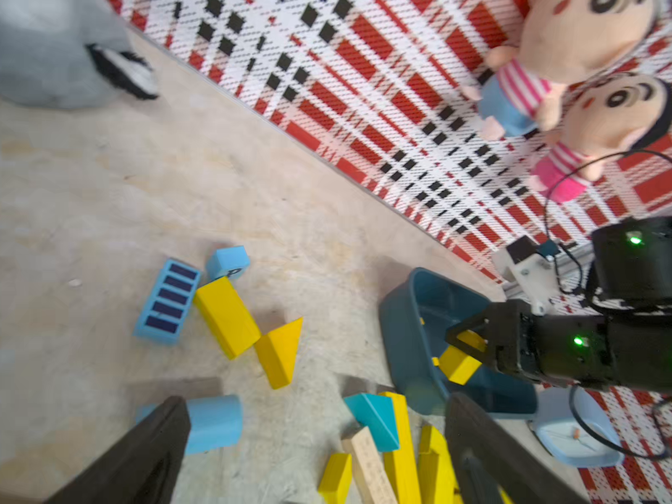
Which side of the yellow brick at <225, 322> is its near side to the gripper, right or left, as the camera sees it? right
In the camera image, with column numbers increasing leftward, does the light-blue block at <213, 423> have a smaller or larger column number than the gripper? larger
